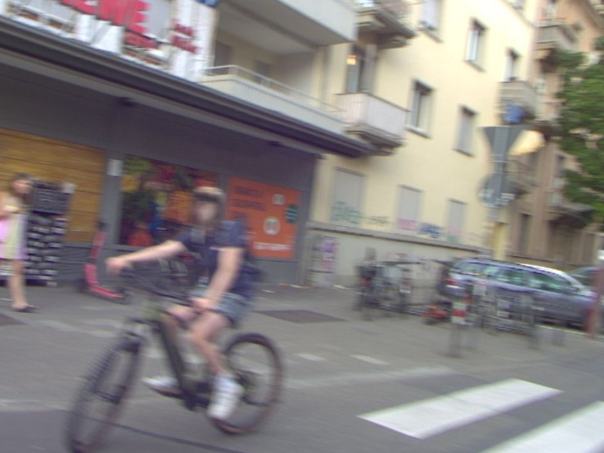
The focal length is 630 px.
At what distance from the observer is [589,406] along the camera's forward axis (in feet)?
25.4

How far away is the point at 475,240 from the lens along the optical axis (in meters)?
27.1

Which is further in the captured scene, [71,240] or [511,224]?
[511,224]

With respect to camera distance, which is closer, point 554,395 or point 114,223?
point 554,395

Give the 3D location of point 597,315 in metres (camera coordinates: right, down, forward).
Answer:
(6.74, 1.99, 15.87)

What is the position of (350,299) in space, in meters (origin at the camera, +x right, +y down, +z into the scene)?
(1.08, 1.68, 15.20)

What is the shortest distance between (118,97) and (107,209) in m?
2.08

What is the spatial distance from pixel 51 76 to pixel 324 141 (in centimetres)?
631

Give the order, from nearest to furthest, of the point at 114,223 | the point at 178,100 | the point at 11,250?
the point at 11,250 < the point at 178,100 < the point at 114,223

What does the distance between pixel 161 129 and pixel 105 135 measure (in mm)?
1461

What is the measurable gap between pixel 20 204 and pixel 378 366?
4847 mm

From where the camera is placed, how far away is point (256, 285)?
14.2ft

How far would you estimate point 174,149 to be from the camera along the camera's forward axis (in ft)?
42.5

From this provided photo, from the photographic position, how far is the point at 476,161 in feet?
86.5

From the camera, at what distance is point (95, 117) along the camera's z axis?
11.2m

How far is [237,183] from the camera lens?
14.7 metres

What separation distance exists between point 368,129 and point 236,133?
4.56m

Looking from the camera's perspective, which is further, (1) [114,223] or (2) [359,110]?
(2) [359,110]

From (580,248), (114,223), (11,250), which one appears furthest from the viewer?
(580,248)

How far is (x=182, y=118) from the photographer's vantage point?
13.1m

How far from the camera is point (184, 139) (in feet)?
43.3

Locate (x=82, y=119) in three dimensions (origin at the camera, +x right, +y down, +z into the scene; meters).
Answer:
(-4.01, -1.90, 11.04)

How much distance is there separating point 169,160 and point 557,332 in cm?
1009
